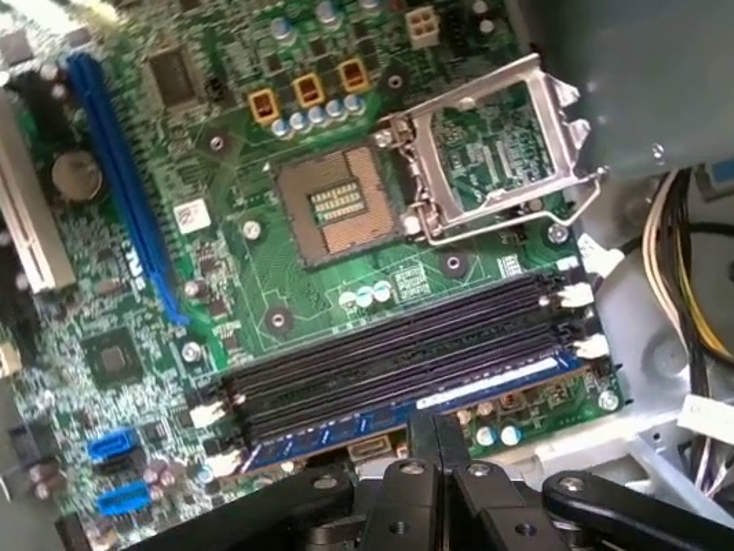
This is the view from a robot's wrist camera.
(1) Please verify whether the lens is less than 15 centimeters from the open processor socket at (336, 201).
A) No
B) Yes
Solution: A
(2) In this image, which is closer: the ram at (367, 433) or point (342, 485)?
A) the ram at (367, 433)
B) point (342, 485)
Solution: B
(3) Depth of point (7, 190) from the viewer?
A) 21.5 centimeters
B) 41.3 centimeters
C) 152.4 centimeters
D) 79.3 centimeters
Solution: A
(4) Depth check: is point (350, 14) in front of point (559, 91) from the camera's point of view?
A) No
B) Yes
Solution: A
(5) Find the distance between point (627, 131) and the camera.
A) 33.1 centimeters
B) 16.1 centimeters
Solution: B
(6) Tell me the distance between the camera and point (141, 139).
A) 22.4 centimeters
B) 98.0 centimeters
C) 46.8 centimeters
Solution: A
(7) Work out how far point (386, 277) is from the camera's viewpoint.
A) 12.4 centimeters
B) 22.1 centimeters
Solution: B
(8) I need the actual distance from the open processor socket at (336, 201) to the ram at (367, 433), not the on-screen one.
A) 15.9 centimeters
B) 9.0 centimeters
Solution: B
